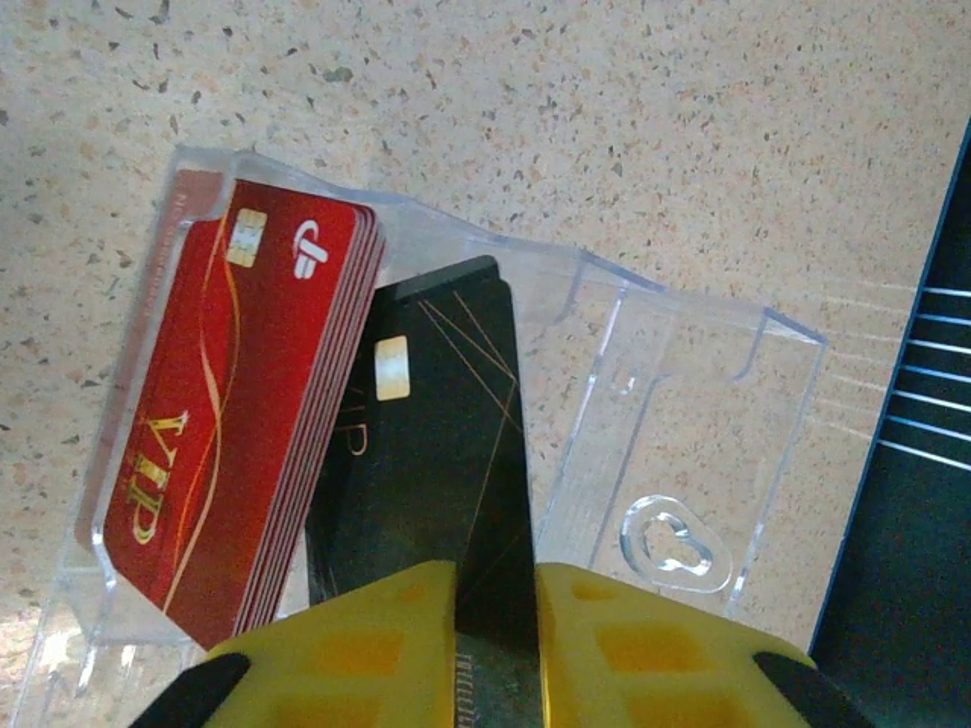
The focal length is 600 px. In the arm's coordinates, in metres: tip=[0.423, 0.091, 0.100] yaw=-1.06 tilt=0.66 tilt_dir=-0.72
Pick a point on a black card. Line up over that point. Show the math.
Black card: pixel (433, 455)
Where the gripper would land: (496, 590)
Error right in the image ≈ -0.002 m
Error up in the image ≈ 0.018 m
Image right, in the arm's axes = (cos(yaw), sin(yaw)) = (cos(-1.06), sin(-1.06)) = (0.489, -0.872)
Image up, in the arm's axes = (-sin(yaw), cos(yaw)) = (0.872, 0.489)
Move = error right * image right + error up * image up = -0.002 * (0.489, -0.872) + 0.018 * (0.872, 0.489) = (0.015, 0.011) m
New position = tip + move = (0.423, 0.091) + (0.015, 0.011) = (0.438, 0.102) m
Length of the move = sqrt(0.015^2 + 0.011^2) = 0.019 m
Lined up already (within 0.02 m)? 0.019 < 0.02, so yes
